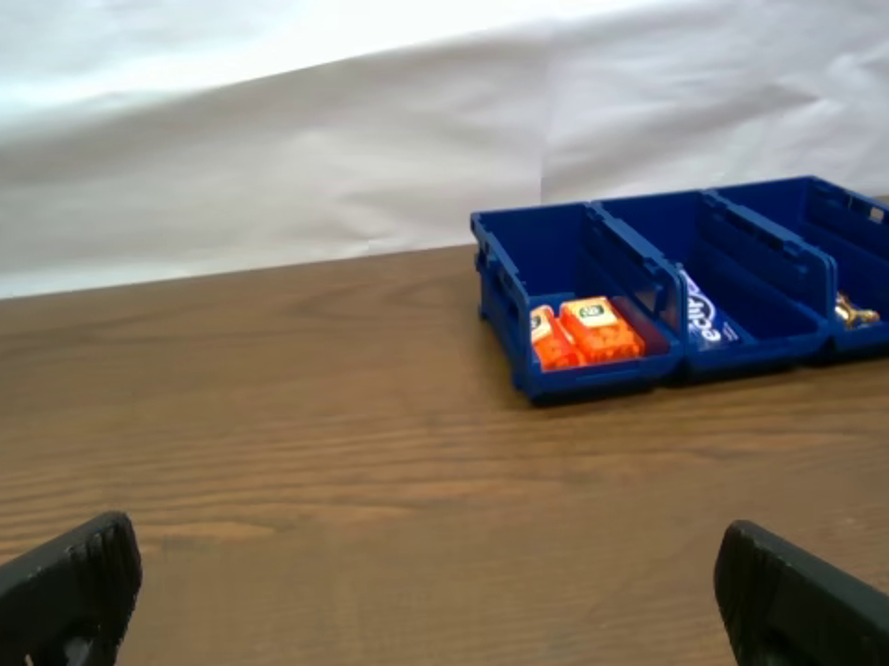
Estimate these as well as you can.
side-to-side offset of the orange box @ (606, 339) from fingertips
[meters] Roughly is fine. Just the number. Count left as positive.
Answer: -0.11
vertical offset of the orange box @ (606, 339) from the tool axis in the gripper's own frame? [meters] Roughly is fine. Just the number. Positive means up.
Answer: -0.11
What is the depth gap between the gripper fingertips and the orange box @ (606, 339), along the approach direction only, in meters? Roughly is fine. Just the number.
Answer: 0.29
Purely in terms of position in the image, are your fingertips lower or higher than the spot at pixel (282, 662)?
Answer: higher
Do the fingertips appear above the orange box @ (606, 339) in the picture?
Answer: no
